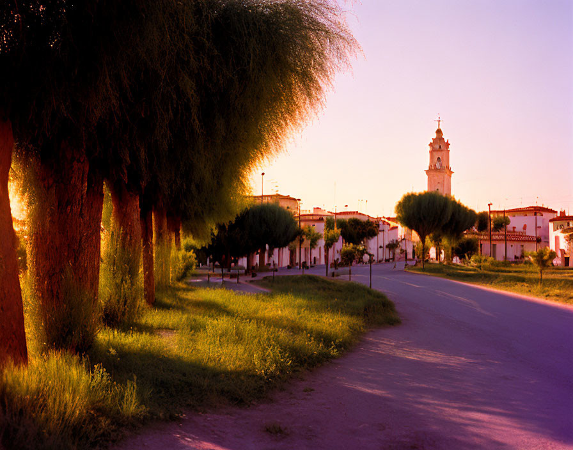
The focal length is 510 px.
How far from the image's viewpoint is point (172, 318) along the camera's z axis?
11508 millimetres

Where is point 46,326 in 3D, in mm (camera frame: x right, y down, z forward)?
(-3287, 1396, 6965)

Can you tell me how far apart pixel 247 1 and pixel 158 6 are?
2.57 m

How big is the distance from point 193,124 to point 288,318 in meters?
6.48

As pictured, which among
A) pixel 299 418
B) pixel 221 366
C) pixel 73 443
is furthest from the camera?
pixel 221 366

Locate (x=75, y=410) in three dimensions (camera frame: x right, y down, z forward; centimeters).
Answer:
(-182, 160, 440)

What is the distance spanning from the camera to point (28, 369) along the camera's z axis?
16.7ft

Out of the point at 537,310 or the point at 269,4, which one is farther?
the point at 537,310

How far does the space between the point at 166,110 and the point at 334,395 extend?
4.63 m

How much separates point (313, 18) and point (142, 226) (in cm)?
1034

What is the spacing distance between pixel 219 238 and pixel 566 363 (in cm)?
3548

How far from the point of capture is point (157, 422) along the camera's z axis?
5.09m

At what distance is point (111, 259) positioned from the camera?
411 inches

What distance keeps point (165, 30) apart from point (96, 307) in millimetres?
4165

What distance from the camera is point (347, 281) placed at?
93.7 ft

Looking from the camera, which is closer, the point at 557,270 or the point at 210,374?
the point at 210,374

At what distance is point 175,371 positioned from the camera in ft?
22.1

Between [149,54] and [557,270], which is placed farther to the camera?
[557,270]

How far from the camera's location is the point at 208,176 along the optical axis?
1020cm

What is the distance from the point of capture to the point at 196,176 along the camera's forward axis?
1038 centimetres

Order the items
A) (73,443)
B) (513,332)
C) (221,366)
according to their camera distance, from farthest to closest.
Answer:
(513,332) > (221,366) > (73,443)

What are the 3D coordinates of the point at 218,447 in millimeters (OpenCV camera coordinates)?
(-626, 2048, 4676)

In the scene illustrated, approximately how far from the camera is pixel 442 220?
53.6 metres
